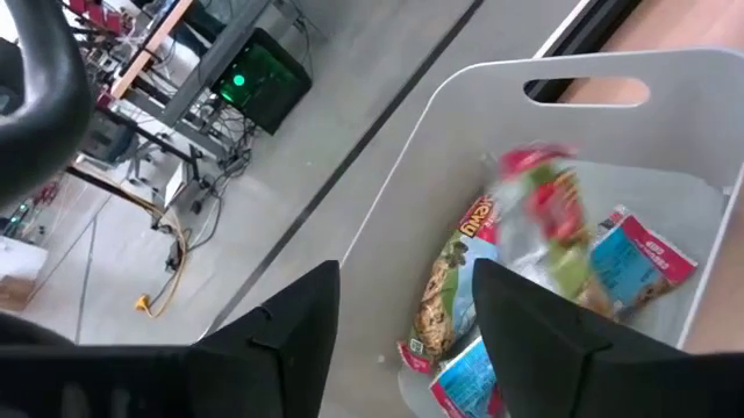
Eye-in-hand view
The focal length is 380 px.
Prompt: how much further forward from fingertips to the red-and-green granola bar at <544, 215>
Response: 2.0 inches.

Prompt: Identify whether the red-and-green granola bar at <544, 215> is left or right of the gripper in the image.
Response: Right.

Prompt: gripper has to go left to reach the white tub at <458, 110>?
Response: No.

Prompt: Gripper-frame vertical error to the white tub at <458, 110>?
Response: Up by 1.4 inches.

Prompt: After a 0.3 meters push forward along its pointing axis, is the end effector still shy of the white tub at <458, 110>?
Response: No.

